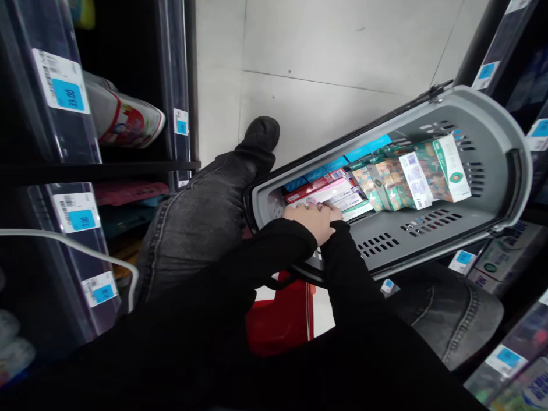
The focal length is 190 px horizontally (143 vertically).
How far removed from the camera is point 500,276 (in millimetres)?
366

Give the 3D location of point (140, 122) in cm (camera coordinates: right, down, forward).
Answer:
(-28.7, -24.1, 45.2)

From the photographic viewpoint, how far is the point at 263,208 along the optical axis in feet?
1.137

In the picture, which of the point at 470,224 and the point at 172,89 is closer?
the point at 470,224

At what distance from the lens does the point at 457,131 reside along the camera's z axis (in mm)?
313

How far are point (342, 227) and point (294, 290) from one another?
0.217 metres

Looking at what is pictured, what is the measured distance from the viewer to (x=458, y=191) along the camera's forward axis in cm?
36.3

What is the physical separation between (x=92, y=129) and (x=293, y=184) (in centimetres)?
36.5

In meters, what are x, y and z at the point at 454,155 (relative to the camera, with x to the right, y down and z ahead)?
(0.369, -0.138, 0.332)

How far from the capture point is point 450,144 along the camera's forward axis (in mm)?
327

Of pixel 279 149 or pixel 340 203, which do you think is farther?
pixel 279 149

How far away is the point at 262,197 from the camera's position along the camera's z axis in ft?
1.109

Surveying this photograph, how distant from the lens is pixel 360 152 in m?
0.433

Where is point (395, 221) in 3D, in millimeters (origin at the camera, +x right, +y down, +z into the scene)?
(346, 59, 487)

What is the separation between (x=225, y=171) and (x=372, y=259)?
0.406 metres

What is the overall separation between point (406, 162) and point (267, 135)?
0.392 metres

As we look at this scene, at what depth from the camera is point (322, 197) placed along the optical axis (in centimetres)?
48.8

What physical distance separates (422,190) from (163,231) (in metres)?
0.540

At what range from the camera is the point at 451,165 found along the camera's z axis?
0.341 meters

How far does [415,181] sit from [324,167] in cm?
22.9
